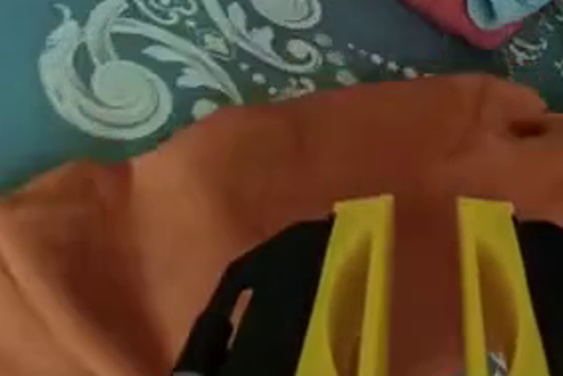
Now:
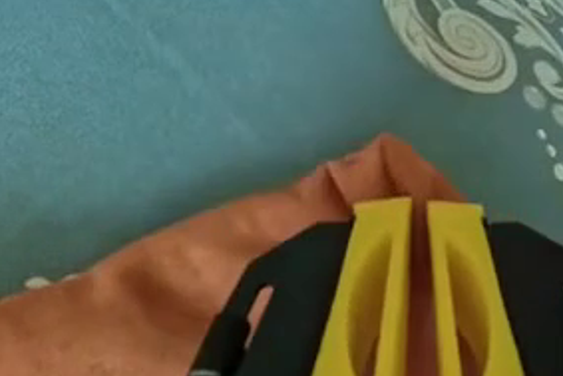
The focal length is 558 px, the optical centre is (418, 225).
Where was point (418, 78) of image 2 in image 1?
[65, 132]
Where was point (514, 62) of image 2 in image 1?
[169, 104]
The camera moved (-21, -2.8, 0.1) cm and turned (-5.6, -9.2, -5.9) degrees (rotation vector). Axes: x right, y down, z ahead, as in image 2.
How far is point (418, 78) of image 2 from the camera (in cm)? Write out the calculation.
Match in image 1: (65, 132)
Lens distortion: too large to triangulate
Depth ≈ 41.4 cm
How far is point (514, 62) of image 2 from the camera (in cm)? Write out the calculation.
Match in image 1: (169, 104)
Lens distortion: too large to triangulate
Depth ≈ 46.9 cm
